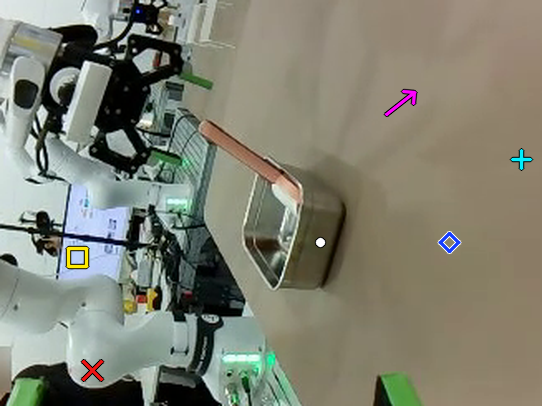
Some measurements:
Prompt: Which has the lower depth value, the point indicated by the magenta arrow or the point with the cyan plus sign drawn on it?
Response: The point with the cyan plus sign drawn on it

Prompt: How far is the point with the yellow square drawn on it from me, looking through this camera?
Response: Approximately 300.9 cm

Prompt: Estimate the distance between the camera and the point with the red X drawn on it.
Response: Approximately 105.9 cm

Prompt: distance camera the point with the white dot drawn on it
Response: Approximately 64.9 cm

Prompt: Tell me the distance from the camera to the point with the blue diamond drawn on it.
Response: Approximately 47.3 cm

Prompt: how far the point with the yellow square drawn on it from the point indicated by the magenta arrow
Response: Approximately 273.0 cm

